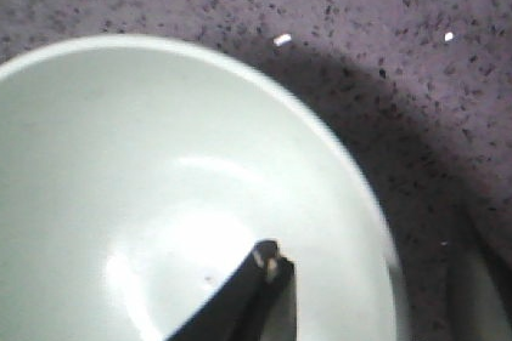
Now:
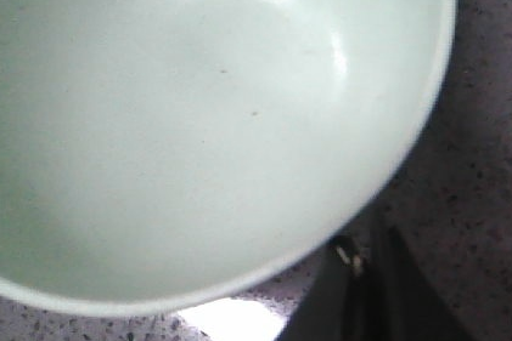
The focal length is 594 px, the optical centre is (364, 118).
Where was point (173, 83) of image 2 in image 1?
[156, 305]
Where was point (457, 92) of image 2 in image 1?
[437, 278]
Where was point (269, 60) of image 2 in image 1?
hidden
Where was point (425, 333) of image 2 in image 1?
on the gripper
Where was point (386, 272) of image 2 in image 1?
on the gripper
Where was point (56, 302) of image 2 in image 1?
out of view
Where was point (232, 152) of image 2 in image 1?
out of view
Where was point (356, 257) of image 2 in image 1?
on the gripper
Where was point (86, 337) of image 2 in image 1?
out of view
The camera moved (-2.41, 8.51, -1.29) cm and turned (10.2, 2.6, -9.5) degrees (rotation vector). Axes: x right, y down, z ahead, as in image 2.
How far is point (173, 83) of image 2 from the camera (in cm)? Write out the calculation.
Match in image 1: (156, 305)
Lens distortion: small
Corrected for the turn = (156, 305) rotated by (-10.2, -2.6, 9.5) degrees = (69, 390)
Disparity in y = 390 - 83 = 307 px
Pixels from centre = 390 - 118 = 272 px
Depth = (focal length * move down - pixels from centre * move ahead) / disparity = (594 * 8.51 - 272 * (-1.29)) / 307 = (5054.94 - (-350.88)) / 307 = 5405.82 / 307 = 17.6 cm
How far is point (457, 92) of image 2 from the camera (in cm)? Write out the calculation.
Match in image 1: (437, 278)
Lens distortion: small
Corrected for the turn = (437, 278) rotated by (-10.2, -2.6, 9.5) degrees = (376, 406)
Disparity in y = 406 - 92 = 314 px
Pixels from centre = 406 - 118 = 288 px
Depth = (focal length * move down - pixels from centre * move ahead) / disparity = (594 * 8.51 - 288 * (-1.29)) / 314 = (5054.94 - (-371.52)) / 314 = 5426.46 / 314 = 17.3 cm
